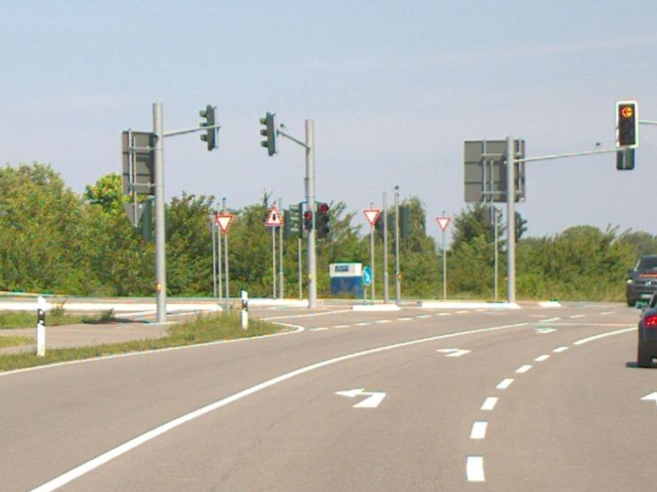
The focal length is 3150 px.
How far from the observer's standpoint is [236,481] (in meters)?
23.0

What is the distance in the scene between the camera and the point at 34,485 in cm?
2211

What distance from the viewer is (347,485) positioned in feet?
74.6

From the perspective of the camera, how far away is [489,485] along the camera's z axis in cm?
2302

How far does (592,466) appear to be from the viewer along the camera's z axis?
1000 inches

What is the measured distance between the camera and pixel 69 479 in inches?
900
